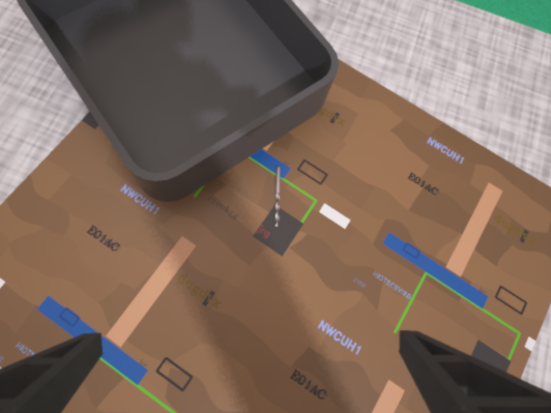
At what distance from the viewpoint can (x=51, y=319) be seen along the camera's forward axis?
31.7 cm

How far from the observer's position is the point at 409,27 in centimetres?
43.7

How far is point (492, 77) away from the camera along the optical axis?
16.87 inches

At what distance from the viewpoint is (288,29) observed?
383mm

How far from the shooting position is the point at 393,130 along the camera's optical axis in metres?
0.396

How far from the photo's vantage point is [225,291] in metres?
0.337

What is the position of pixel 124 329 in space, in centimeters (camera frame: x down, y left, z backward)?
(9.9, 12.1, -32.1)

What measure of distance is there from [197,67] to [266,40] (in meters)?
0.078

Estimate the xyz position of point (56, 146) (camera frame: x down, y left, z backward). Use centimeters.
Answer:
(-5.5, 19.9, -35.7)

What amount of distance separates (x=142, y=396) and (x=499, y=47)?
1.619 ft

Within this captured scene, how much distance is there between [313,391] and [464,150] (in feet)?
0.876

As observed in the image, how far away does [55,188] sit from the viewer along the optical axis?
346 millimetres

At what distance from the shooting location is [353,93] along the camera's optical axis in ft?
1.323

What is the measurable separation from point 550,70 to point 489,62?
6.9 cm
